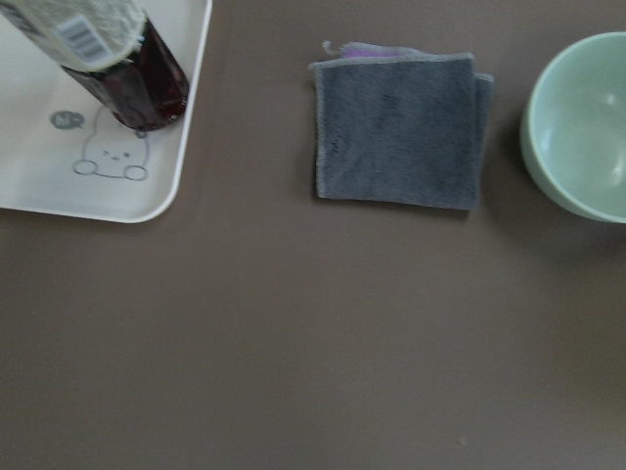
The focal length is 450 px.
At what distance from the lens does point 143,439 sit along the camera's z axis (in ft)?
1.088

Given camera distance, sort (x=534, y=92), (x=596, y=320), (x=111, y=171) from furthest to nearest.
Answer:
(x=111, y=171) > (x=596, y=320) > (x=534, y=92)

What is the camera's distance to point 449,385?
1.083ft

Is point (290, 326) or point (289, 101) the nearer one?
point (290, 326)

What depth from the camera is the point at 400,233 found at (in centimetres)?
34.8

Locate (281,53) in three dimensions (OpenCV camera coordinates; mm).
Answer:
(-27, -149, 375)

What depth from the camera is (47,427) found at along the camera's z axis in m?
0.335

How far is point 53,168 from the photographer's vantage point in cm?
36.5

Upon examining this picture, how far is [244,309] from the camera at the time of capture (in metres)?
0.344

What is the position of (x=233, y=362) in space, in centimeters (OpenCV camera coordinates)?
(-6.0, 9.6, 33.8)

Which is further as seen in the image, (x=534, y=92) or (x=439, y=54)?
(x=439, y=54)

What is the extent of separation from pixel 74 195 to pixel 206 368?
173 mm

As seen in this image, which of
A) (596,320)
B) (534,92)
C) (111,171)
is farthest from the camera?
(111,171)

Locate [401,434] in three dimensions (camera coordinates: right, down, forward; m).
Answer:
(0.063, 0.145, 0.326)

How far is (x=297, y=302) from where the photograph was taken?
343mm

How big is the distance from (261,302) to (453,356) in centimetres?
14.8

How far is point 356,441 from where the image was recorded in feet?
1.071

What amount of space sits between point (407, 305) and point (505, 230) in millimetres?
95

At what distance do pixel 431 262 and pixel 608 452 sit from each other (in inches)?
7.14

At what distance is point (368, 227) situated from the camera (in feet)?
1.148

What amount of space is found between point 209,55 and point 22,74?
15.9 cm

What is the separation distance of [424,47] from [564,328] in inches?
9.66

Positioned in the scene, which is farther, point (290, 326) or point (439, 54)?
point (439, 54)
